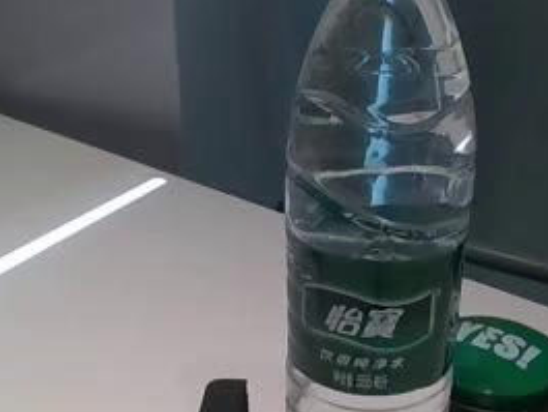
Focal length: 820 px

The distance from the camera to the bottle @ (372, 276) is 26.2 cm.
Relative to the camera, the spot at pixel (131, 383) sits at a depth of 40.4 cm.
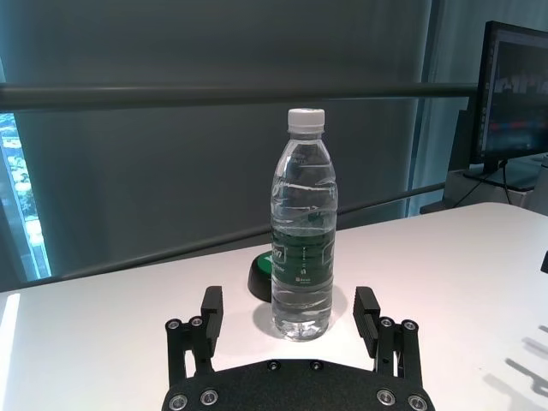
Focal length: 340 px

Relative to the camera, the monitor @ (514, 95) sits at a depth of 92.4 cm.
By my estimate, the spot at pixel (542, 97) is 101.2 cm from the camera.
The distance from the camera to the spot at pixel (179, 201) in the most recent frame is 97.5 cm.
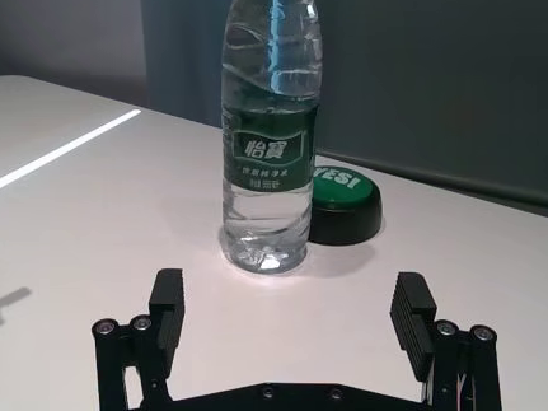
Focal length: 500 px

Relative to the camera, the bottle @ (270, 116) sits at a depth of 30.5 cm.
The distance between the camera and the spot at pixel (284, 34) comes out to 28.7 cm.
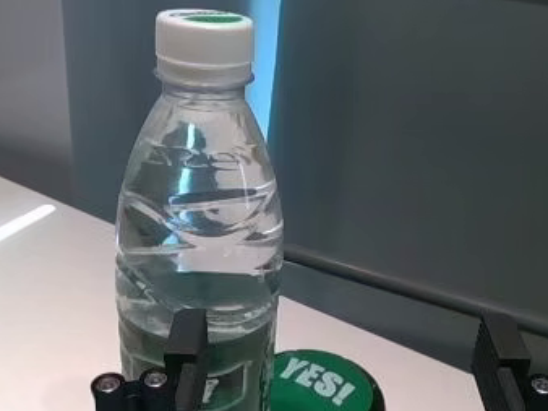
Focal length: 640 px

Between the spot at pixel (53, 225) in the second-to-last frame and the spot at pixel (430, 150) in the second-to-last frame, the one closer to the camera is the spot at pixel (53, 225) in the second-to-last frame.
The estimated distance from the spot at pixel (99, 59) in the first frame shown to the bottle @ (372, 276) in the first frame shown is 52.0 cm.
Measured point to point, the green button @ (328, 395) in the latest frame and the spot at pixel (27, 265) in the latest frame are 27.7 cm apart.
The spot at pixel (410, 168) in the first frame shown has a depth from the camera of 24.9 cm.
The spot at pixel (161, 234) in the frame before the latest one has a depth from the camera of 40.7 cm.
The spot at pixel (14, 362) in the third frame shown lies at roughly 28.3 cm from the camera.
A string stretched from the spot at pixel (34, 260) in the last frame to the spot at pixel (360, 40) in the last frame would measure 55.6 cm.
